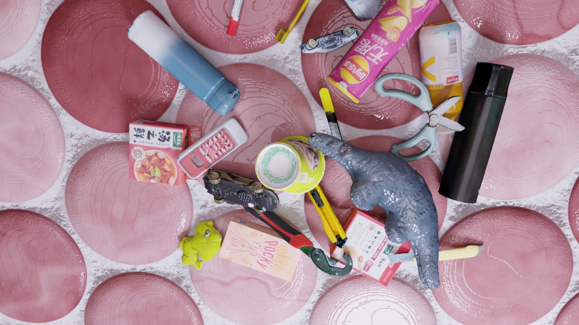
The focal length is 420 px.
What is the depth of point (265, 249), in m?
0.828
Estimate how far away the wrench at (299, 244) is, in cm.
80.9
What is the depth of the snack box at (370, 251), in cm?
81.3
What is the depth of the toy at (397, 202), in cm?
74.7
